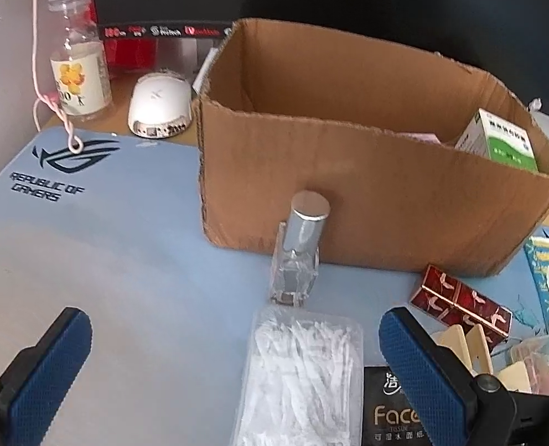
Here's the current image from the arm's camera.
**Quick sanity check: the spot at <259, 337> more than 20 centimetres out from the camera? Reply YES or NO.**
NO

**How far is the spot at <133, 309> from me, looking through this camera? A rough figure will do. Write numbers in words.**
nineteen centimetres

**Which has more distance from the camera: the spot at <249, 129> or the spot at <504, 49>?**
the spot at <504, 49>

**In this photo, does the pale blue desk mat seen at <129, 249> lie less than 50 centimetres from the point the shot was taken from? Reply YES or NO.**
YES

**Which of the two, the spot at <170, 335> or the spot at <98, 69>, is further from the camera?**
the spot at <98, 69>

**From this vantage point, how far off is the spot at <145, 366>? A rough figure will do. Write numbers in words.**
seventeen centimetres

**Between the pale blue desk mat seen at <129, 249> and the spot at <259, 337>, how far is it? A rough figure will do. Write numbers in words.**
eleven centimetres

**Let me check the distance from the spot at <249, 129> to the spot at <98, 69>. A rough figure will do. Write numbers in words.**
twenty-three centimetres

